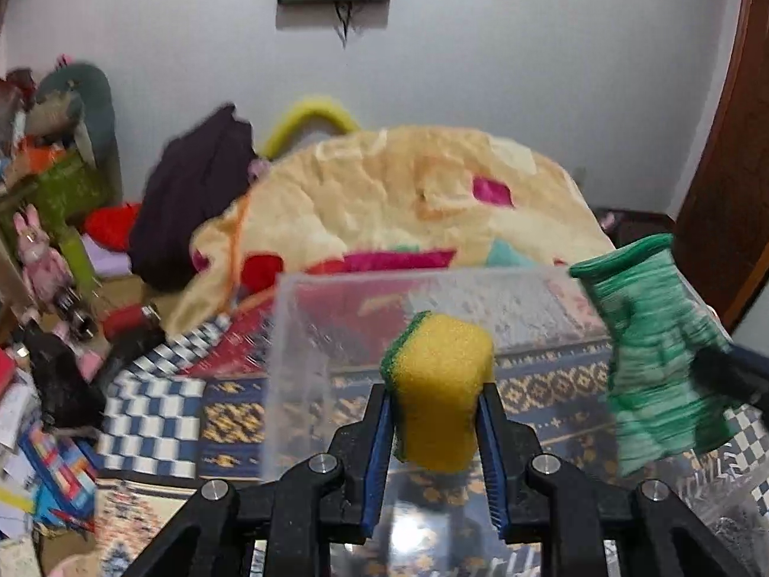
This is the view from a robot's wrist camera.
- the yellow-green sponge at (437, 368) width, estimated (cm): 3
- camera-nearest of the yellow quilt at (388, 189) and the green knit glove at (664, 413): green knit glove
- the yellow-green sponge at (437, 368) observed depth (cm): 11
